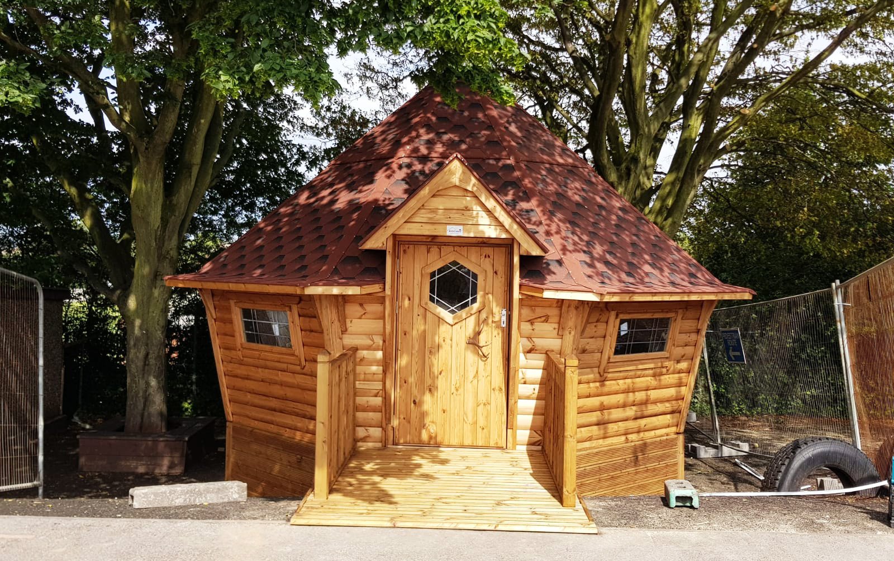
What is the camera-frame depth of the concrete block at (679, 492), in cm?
635.9
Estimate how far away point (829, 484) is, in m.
6.934
